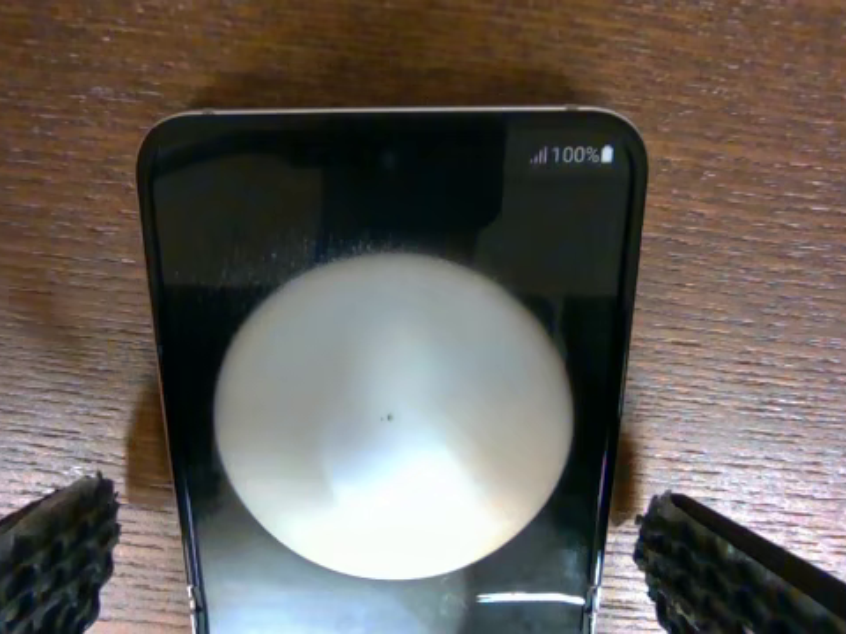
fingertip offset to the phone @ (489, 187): Right by 0.015 m; up by 0.053 m; forward by 0.010 m.
